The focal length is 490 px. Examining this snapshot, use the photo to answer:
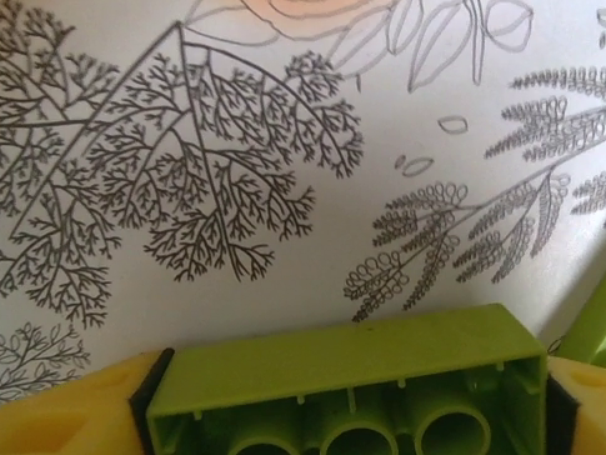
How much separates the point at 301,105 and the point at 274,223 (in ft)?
0.07

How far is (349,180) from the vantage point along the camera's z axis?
91 millimetres

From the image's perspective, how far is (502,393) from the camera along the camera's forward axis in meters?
0.09

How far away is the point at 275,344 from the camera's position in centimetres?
9.5

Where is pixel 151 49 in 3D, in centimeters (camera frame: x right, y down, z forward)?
(-2.6, -3.1, 8.5)

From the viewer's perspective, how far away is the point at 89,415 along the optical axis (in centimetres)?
7.3

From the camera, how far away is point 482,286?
9.7 centimetres

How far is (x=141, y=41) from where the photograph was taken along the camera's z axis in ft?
0.28

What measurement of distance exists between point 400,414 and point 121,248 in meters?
0.06

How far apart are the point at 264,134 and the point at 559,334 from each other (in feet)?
0.24

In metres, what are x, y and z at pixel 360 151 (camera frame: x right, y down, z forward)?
(0.011, -0.014, 0.090)

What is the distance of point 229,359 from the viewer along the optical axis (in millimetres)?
91

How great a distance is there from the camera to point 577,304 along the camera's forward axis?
98mm

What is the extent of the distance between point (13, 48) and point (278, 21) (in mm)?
45
